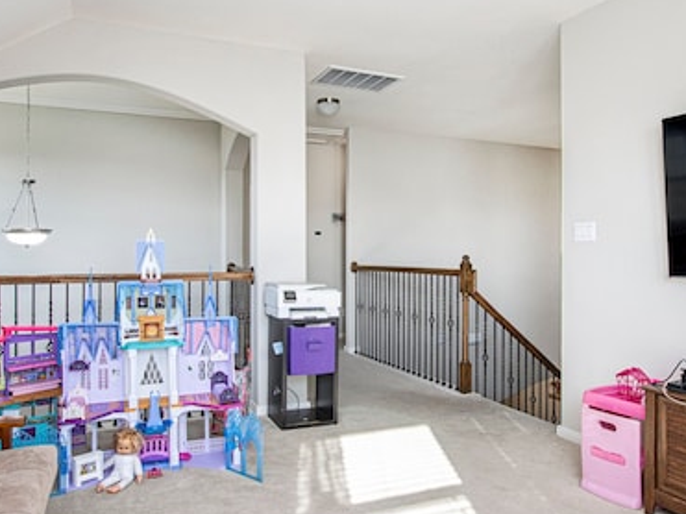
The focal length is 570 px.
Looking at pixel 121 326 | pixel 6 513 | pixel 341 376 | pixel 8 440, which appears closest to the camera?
pixel 6 513

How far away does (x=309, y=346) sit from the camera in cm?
380

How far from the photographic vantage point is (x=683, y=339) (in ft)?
9.66

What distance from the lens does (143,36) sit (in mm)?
3849

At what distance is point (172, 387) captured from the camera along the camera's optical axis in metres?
3.15

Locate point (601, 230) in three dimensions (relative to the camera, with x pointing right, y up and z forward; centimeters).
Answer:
(154, 16, 337)

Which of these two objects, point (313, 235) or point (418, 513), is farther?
point (313, 235)

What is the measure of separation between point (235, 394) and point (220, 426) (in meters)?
0.50

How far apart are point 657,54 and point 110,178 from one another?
523cm

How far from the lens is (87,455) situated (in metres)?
2.91

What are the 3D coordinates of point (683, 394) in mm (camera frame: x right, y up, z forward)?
(1492, -604, 2494)

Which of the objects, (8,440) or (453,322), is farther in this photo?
(453,322)

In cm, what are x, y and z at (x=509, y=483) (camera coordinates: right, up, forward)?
(86, -117, 293)

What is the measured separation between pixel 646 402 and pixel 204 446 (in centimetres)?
241

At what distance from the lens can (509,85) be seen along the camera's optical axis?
513cm

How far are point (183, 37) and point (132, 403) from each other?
250cm

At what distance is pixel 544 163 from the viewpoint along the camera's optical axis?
26.7 feet

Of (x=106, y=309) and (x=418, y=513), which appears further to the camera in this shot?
(x=106, y=309)

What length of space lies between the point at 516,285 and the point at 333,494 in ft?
18.7

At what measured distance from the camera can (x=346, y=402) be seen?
15.0ft

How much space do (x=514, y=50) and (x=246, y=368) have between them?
3.03 meters

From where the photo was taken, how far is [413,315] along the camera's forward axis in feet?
19.7

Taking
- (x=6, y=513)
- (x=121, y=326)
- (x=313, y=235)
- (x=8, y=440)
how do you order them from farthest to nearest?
(x=313, y=235) > (x=121, y=326) > (x=8, y=440) > (x=6, y=513)
